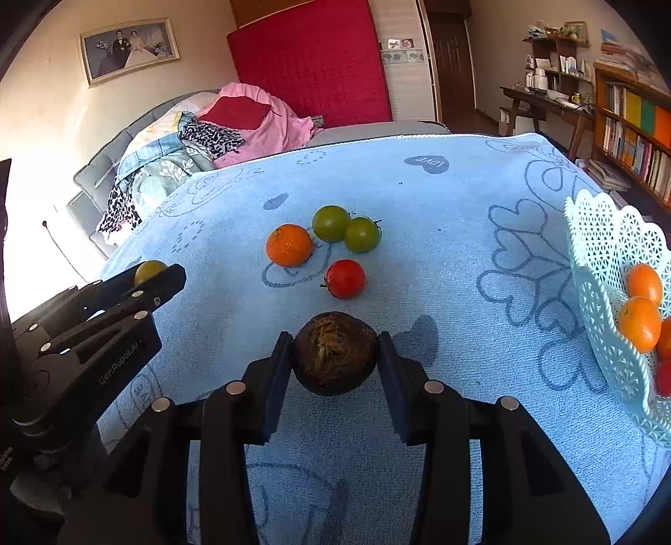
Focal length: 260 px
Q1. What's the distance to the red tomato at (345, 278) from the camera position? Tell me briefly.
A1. 17.8 cm from the camera.

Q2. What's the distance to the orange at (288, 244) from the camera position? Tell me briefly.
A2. 20.9 cm from the camera.

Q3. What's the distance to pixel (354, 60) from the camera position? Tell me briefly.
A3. 211.3 cm from the camera.

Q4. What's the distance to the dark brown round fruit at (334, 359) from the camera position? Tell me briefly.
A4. 10.3 cm from the camera.

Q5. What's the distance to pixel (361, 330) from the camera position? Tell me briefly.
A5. 11.3 cm from the camera.

